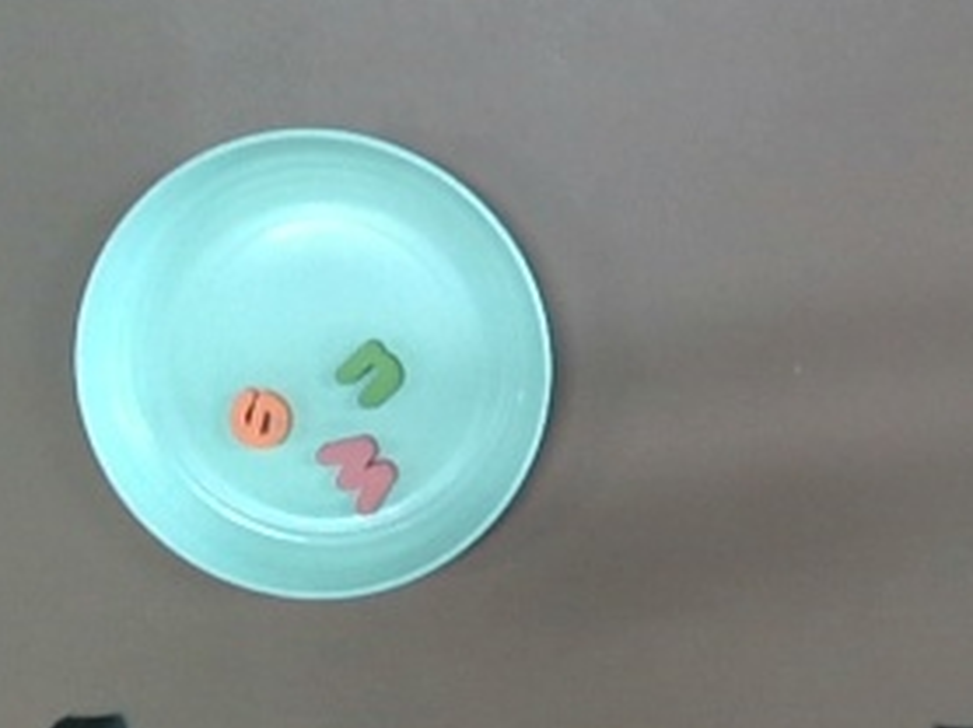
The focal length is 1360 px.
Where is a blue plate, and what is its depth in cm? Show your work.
Pixel: (316, 344)
Opposite edges: (146, 196), (482, 533)
Span in pixels = √((482 − 146)² + (533 − 196)²) = 476 px
Actual span ≈ 19.8 cm
Depth = focal length × actual span ÷ span in pixels = 1360 × 19.8 ÷ 476 = 56.6 cm
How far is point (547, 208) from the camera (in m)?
0.582
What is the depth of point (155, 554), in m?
0.598
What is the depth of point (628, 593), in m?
0.599
